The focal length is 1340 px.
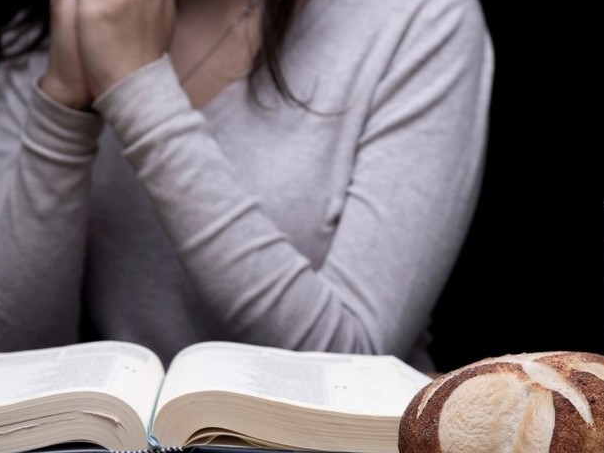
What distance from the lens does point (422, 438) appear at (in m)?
0.83

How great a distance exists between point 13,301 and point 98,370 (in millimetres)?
533

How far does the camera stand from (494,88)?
207 centimetres

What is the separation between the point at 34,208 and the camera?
1.47m

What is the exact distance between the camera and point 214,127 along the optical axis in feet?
5.23

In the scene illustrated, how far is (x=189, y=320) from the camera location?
1605 millimetres

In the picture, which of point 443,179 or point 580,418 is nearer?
point 580,418

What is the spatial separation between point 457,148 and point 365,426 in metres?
0.64

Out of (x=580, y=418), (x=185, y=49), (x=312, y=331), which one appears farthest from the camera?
(x=185, y=49)

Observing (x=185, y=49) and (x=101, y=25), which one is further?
(x=185, y=49)

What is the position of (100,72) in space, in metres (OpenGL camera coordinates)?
(-0.21, 0.16, -1.38)

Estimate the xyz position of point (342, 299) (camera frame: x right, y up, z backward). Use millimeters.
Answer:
(43, -78, -1428)

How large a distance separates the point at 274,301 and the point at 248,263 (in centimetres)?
5

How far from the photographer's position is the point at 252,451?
35.9 inches

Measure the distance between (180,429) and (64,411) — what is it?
83mm

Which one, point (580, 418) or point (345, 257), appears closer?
point (580, 418)

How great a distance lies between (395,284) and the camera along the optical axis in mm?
1436

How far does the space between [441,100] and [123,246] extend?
42 centimetres

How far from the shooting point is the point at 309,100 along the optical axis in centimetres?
157

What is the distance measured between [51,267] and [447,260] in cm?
44

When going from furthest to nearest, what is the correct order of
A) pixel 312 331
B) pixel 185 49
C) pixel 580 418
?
pixel 185 49 → pixel 312 331 → pixel 580 418

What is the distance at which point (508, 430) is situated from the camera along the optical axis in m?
0.81

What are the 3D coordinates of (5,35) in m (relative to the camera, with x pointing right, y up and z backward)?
(-0.40, 0.26, -1.78)
